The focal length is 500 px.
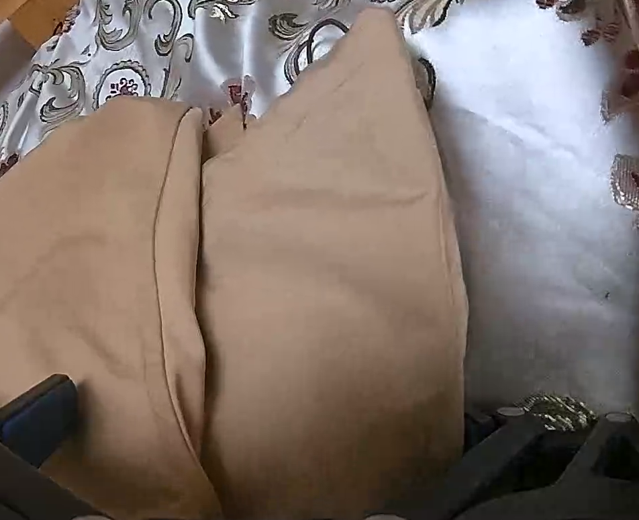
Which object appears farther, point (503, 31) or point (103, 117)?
point (103, 117)

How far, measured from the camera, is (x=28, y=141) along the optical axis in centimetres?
40.6

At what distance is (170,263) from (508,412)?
0.105m

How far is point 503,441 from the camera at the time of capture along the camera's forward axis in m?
0.080

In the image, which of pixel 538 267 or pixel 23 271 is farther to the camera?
pixel 23 271

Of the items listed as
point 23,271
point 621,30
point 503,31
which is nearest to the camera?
point 621,30

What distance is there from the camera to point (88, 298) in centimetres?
14.9

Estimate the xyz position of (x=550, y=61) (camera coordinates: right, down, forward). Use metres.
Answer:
(0.065, -0.053, 0.120)

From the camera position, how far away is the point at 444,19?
0.511ft

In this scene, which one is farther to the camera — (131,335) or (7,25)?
(7,25)

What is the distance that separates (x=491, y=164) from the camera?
0.445 feet

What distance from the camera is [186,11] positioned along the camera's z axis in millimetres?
344

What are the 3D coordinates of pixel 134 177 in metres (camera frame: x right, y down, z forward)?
(-0.077, -0.035, 0.198)

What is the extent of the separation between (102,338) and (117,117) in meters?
0.132

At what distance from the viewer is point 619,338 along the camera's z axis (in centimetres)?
9.7

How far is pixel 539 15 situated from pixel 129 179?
0.167 metres

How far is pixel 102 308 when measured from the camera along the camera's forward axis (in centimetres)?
14.5

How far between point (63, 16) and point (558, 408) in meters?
0.680

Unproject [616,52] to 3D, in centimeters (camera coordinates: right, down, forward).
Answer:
(7.7, -5.1, 10.3)

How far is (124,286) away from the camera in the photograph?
0.149 meters

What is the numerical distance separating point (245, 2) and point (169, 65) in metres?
0.084

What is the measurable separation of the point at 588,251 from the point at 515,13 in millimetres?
74

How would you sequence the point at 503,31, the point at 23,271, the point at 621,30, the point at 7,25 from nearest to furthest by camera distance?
the point at 621,30
the point at 503,31
the point at 23,271
the point at 7,25
